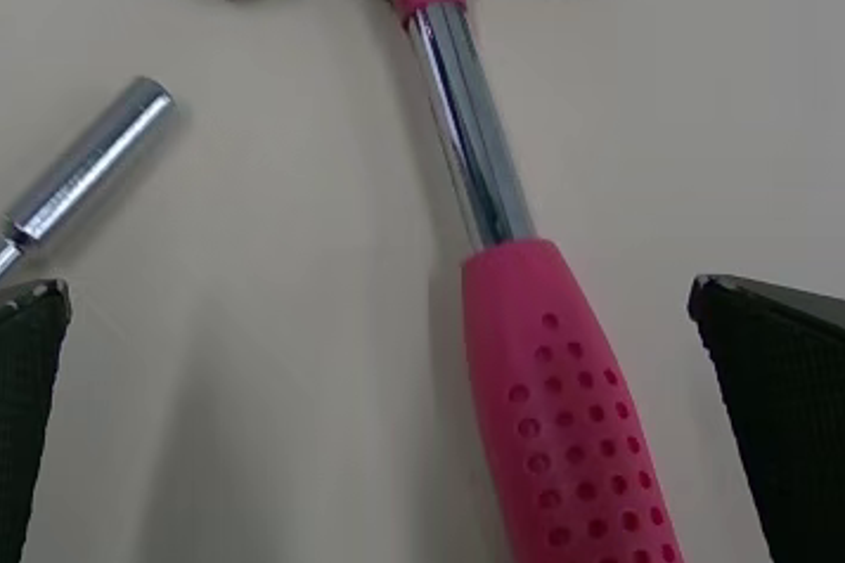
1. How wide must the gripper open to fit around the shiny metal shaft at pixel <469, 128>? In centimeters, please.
1.0 cm
